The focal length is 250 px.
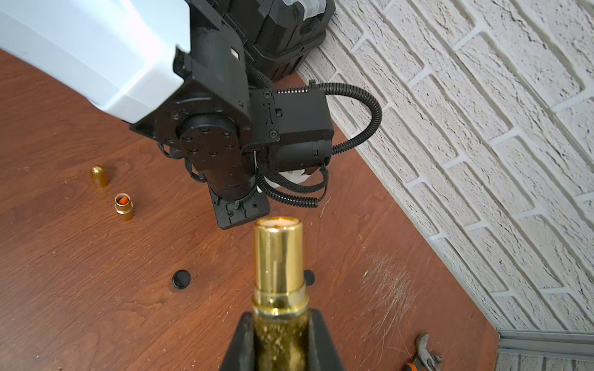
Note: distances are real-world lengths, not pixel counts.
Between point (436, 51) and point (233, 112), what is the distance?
46.3 cm

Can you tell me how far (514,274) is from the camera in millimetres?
574

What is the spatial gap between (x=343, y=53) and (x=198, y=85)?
1.707ft

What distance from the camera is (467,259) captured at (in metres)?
0.624

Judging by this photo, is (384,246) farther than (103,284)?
Yes

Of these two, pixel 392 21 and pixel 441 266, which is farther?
pixel 441 266

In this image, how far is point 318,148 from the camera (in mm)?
224

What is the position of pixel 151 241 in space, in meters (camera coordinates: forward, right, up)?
(0.349, -0.205, -0.073)

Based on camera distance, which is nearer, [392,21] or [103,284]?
[103,284]

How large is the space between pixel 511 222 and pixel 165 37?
651 millimetres

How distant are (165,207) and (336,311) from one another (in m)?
0.325

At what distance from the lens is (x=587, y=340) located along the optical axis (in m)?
0.535

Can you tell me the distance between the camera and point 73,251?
0.998ft

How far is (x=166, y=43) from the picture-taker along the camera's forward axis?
0.118m

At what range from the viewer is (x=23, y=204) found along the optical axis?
0.970 ft

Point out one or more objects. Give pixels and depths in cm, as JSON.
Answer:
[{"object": "glittery gold lipstick", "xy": [279, 259], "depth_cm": 7.3}]

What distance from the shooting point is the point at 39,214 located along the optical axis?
0.300 m

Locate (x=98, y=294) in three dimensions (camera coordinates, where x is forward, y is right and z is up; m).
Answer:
(0.302, -0.245, -0.125)
